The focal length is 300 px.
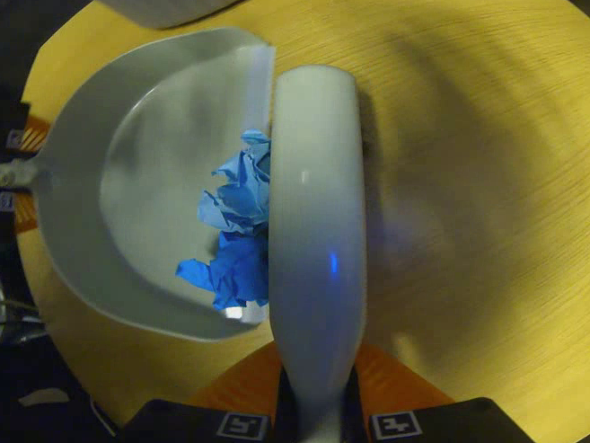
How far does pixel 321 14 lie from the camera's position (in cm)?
13.6

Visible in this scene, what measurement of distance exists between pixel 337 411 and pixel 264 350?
4.4cm

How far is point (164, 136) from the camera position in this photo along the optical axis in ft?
0.537

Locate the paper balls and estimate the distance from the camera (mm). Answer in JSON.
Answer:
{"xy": [234, 230], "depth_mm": 108}

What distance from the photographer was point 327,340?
0.284 feet

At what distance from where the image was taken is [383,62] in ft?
0.413

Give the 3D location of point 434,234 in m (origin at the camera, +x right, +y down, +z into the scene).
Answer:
(0.064, 0.007, 0.120)

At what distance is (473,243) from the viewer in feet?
0.377

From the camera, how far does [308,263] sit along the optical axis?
89 mm

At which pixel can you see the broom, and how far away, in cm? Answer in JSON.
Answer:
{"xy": [318, 220], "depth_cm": 9.1}

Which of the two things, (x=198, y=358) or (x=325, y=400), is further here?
(x=198, y=358)

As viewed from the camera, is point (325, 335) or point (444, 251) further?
point (444, 251)

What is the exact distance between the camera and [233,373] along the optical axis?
0.097 m

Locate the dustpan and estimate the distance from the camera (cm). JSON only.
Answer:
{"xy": [142, 181], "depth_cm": 16.9}

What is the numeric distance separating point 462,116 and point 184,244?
170 millimetres

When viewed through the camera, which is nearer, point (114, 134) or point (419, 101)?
point (419, 101)

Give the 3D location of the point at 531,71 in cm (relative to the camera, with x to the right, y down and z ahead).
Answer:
(13.5, -9.8, 10.0)

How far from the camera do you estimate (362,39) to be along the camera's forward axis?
0.423 feet

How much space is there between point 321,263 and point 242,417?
0.060 metres

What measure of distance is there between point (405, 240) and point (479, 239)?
0.120 feet
